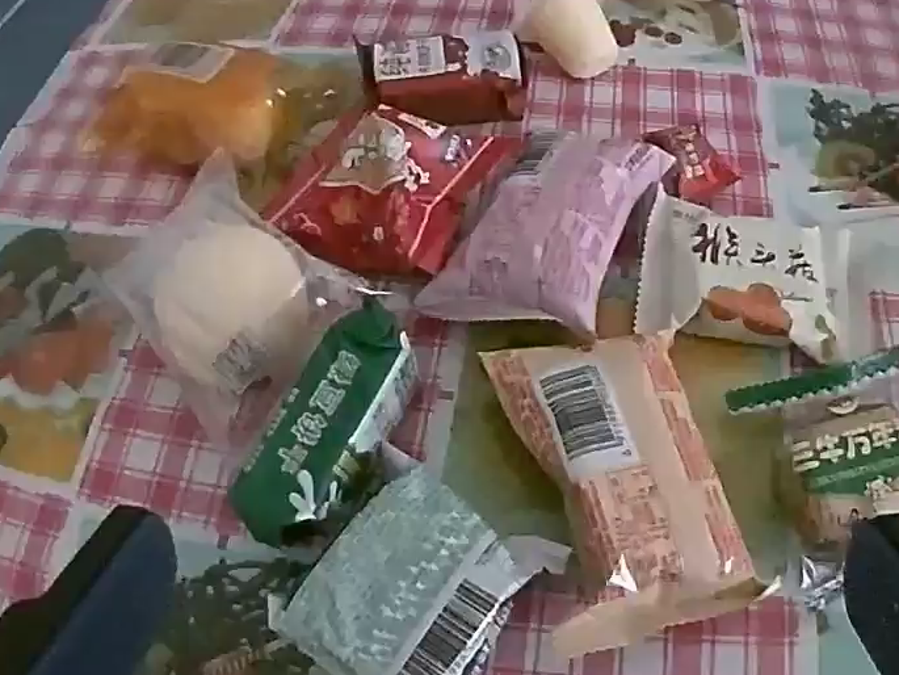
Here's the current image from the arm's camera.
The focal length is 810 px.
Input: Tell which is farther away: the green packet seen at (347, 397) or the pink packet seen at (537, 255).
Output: pink packet
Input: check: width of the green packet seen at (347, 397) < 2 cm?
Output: no
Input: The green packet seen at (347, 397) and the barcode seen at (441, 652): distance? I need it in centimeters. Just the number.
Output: 7.8
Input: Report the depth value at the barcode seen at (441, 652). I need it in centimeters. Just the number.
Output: 19.9
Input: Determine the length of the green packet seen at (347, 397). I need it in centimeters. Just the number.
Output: 7.6
